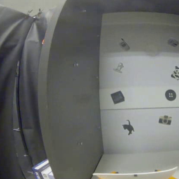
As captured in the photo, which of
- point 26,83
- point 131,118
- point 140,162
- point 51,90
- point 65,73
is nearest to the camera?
point 51,90

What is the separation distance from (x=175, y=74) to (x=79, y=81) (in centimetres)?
32.5

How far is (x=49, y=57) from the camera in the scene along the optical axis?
0.20 metres

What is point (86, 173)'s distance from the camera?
260mm

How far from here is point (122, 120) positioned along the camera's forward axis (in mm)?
435

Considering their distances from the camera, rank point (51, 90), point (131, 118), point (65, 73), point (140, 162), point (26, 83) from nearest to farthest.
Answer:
point (51, 90) → point (65, 73) → point (140, 162) → point (131, 118) → point (26, 83)

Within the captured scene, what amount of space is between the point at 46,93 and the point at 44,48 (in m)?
0.08

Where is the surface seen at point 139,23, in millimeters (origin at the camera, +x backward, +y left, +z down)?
(-480, -164, -307)

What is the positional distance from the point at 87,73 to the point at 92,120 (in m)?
0.14

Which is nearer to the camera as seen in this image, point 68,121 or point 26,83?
point 68,121

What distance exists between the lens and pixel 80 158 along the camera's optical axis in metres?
0.26

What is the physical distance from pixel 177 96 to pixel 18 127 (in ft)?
2.75

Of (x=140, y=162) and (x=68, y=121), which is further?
(x=140, y=162)

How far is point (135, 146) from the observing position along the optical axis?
0.41m

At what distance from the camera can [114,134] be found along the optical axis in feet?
1.42

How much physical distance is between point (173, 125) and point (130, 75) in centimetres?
24.4

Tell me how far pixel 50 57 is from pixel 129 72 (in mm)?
318

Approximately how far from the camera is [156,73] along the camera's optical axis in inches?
17.05

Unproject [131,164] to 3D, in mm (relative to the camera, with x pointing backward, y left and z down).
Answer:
(-306, -100, 225)

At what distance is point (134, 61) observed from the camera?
45.8 cm

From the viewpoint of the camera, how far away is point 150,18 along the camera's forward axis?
0.47 metres

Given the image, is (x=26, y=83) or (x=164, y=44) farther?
(x=26, y=83)

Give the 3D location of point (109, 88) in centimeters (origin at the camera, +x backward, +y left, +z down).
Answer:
(-46.3, -6.7, -0.2)
